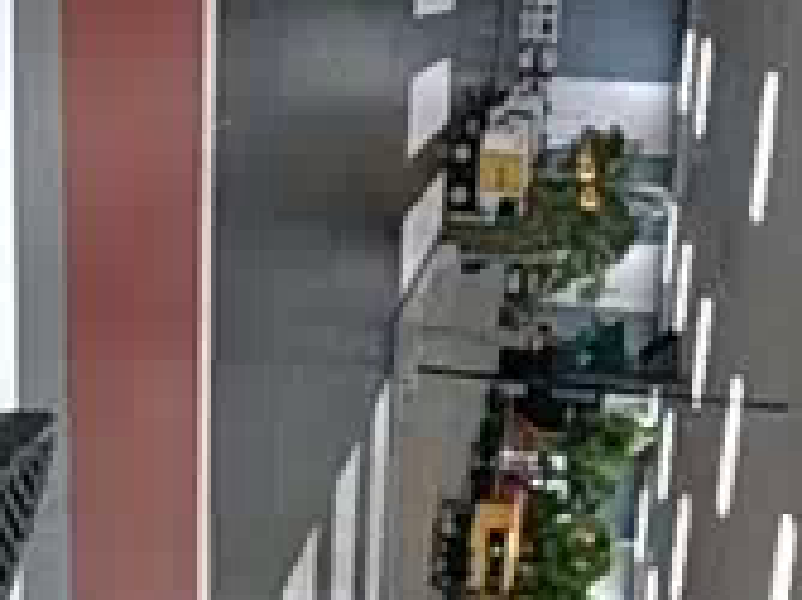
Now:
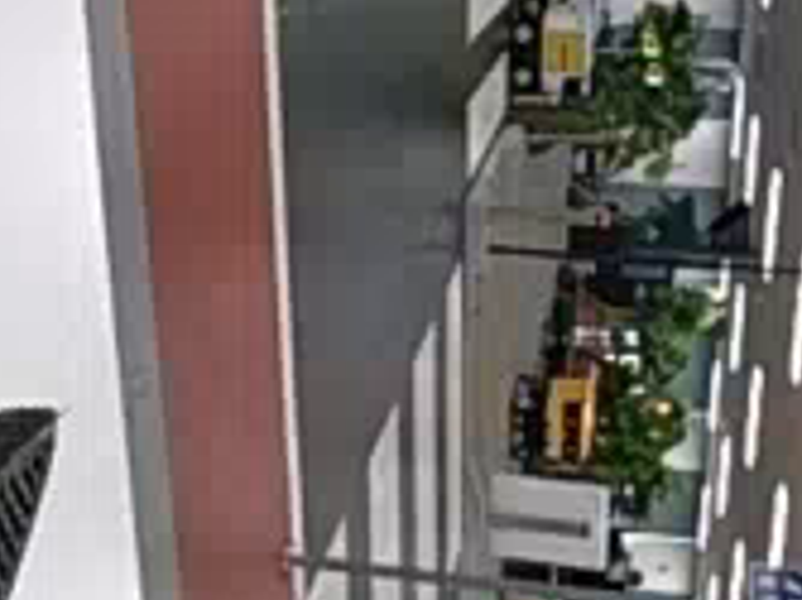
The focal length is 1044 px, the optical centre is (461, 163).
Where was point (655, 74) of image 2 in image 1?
[590, 198]
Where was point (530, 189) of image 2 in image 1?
[463, 308]
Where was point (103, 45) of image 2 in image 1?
[35, 154]
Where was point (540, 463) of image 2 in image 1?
[462, 594]
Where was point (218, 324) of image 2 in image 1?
[134, 443]
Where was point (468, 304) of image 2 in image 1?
[394, 425]
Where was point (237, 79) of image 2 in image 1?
[171, 191]
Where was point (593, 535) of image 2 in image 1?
out of view
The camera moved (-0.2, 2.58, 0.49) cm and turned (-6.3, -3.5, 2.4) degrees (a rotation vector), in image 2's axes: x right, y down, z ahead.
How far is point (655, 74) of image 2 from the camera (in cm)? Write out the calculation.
Same point in image 1: (590, 198)
Lens distortion: small
Corrected for the turn = (590, 198) rotated by (6.3, 3.5, -2.4) degrees = (655, 76)
Parallax in y = 76 - 74 = 2 px, too small to triangulate
Depth by eye: about 945.2 cm
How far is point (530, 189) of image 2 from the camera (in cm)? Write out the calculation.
Same point in image 1: (463, 308)
Lens distortion: small
Corrected for the turn = (463, 308) rotated by (6.3, 3.5, -2.4) degrees = (530, 191)
Parallax in y = 191 - 189 = 2 px, too small to triangulate
Depth by eye: about 936.1 cm
